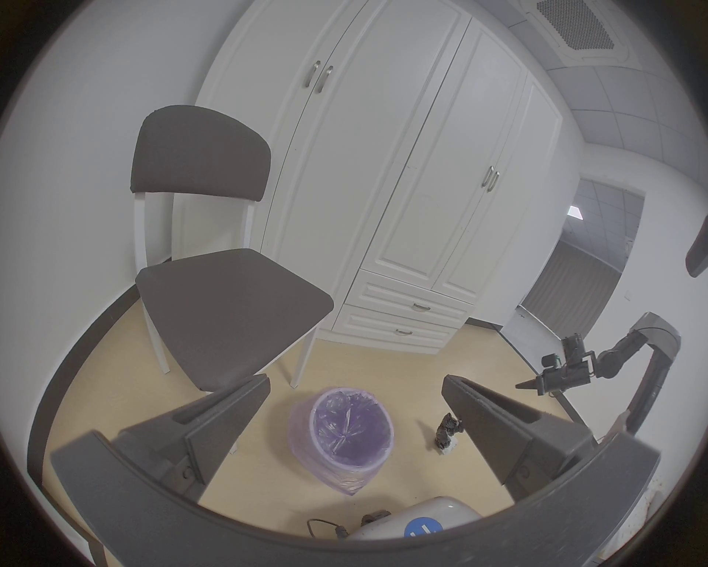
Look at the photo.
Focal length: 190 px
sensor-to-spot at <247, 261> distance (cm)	50.9
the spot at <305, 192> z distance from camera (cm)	62.1
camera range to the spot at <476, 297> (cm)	102.5
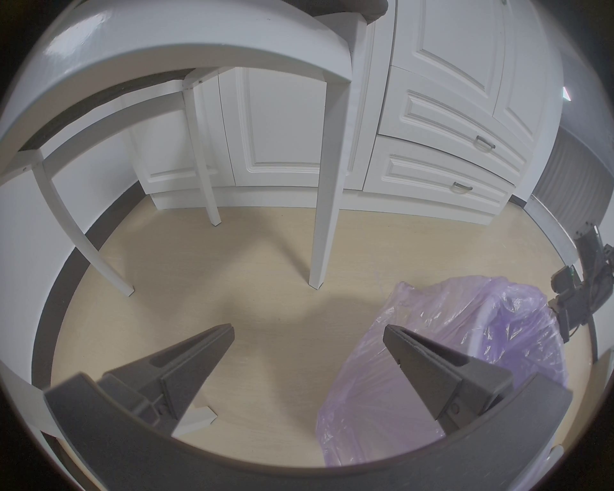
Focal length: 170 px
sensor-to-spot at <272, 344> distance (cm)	27.3
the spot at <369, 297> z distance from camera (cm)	35.0
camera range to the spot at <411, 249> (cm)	45.7
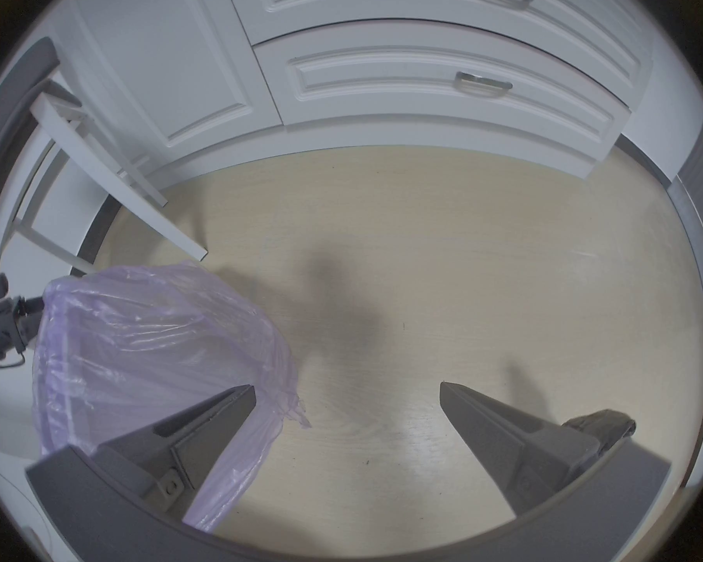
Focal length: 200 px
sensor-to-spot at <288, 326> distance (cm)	28.1
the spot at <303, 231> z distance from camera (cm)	34.3
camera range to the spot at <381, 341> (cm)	25.7
